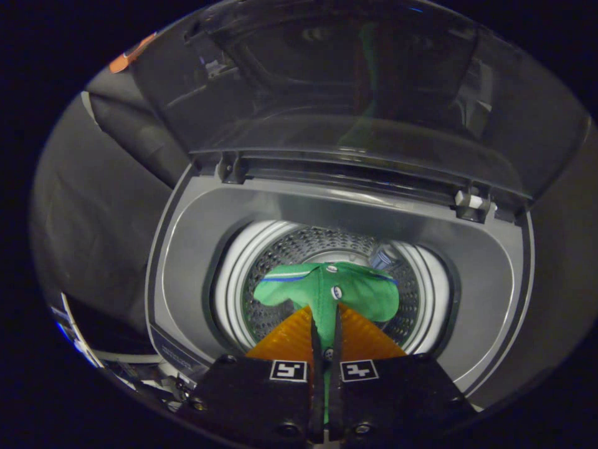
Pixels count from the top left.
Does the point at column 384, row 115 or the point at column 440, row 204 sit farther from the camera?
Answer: point at column 440, row 204
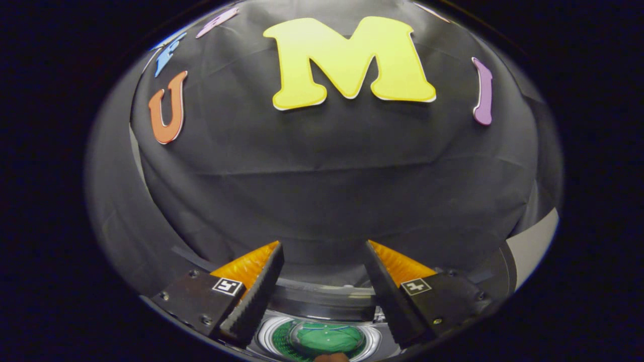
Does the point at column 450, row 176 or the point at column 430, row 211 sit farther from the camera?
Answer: point at column 430, row 211
